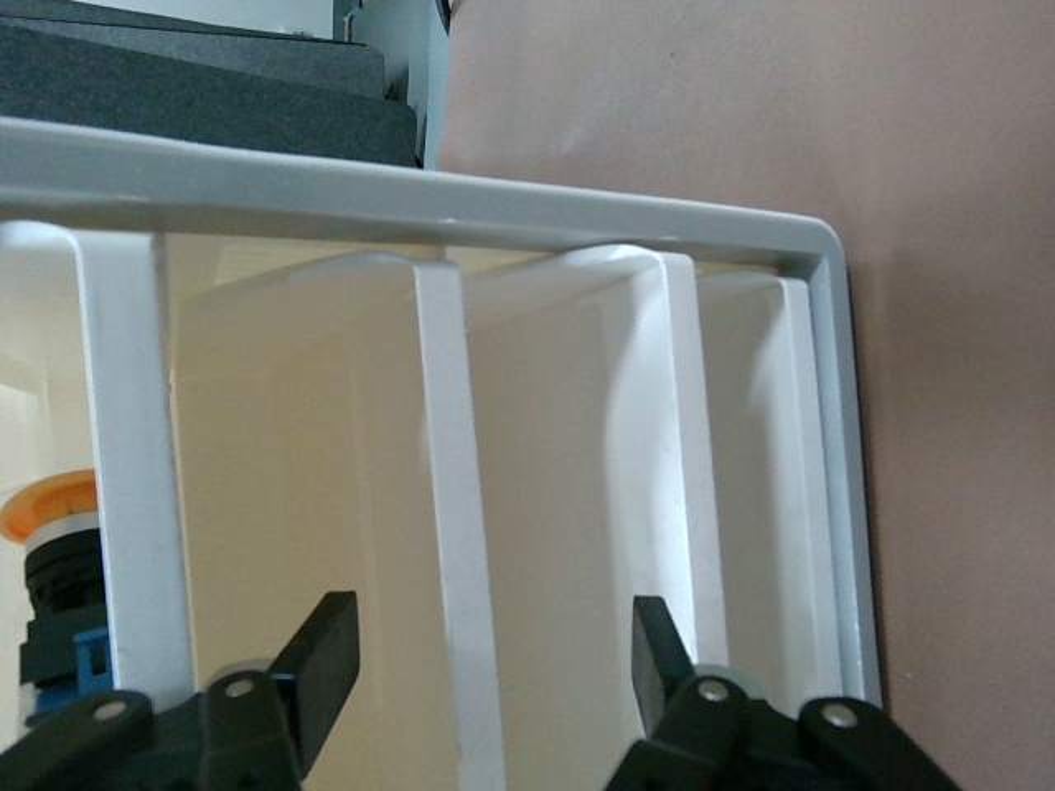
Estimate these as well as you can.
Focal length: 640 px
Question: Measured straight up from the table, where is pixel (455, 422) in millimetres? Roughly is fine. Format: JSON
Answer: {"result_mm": 157}

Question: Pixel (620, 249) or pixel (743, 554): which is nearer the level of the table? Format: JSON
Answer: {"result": "pixel (743, 554)"}

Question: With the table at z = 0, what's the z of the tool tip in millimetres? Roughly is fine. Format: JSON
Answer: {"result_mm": 146}

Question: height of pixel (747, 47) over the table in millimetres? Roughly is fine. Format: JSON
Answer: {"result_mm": 0}

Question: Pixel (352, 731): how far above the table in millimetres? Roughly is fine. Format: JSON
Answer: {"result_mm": 167}

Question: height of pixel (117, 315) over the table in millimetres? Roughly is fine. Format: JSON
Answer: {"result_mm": 224}

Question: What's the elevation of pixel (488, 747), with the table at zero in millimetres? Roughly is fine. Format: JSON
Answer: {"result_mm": 155}

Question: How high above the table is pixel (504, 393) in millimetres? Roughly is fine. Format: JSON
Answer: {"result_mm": 114}

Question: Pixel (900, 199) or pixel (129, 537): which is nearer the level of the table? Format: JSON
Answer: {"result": "pixel (900, 199)"}

